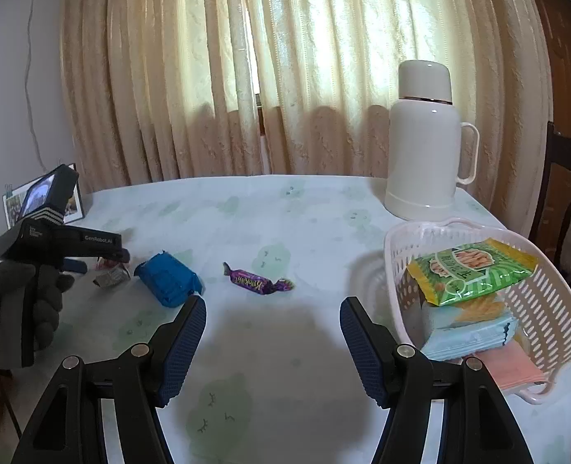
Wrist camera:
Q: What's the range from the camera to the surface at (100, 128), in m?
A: Around 0.923 m.
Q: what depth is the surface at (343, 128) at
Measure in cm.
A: 84.8 cm from the camera.
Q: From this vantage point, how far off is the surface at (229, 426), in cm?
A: Somewhere near 12.8 cm.
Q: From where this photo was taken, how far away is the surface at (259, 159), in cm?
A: About 91.6 cm from the camera.
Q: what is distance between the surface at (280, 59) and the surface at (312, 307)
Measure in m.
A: roughly 0.782 m
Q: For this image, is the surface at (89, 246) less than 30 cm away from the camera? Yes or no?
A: yes
